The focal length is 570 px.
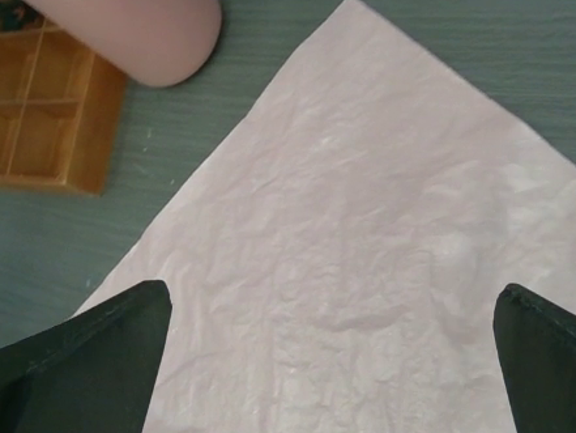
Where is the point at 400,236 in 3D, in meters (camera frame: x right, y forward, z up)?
(0.090, 0.446, -0.016)

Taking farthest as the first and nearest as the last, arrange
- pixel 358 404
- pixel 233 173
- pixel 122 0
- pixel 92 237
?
1. pixel 92 237
2. pixel 233 173
3. pixel 122 0
4. pixel 358 404

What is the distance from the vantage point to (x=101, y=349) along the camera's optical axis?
0.369 ft

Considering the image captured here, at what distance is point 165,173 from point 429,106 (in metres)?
0.272

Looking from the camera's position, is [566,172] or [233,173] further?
[233,173]

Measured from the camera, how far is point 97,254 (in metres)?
0.599

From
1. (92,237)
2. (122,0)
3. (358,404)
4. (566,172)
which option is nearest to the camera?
(566,172)

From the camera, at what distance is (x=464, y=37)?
0.459m

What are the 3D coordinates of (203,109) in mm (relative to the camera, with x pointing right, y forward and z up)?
(-83, 575, 106)

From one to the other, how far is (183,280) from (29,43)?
0.354 m

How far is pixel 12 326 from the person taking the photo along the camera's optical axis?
2.090 feet

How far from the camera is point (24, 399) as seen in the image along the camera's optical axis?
86mm

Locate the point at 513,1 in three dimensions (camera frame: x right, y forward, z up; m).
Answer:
(0.184, 0.446, 0.174)

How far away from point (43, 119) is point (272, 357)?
0.384 m

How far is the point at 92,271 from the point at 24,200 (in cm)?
14.7

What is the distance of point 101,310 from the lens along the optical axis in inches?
4.88

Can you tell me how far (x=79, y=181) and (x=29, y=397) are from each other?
535 mm

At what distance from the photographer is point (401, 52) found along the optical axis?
1.582ft

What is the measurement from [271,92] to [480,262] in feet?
0.830

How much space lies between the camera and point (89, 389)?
10.7cm

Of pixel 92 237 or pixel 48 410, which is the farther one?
pixel 92 237

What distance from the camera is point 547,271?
0.385 meters

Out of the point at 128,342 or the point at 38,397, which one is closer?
the point at 38,397
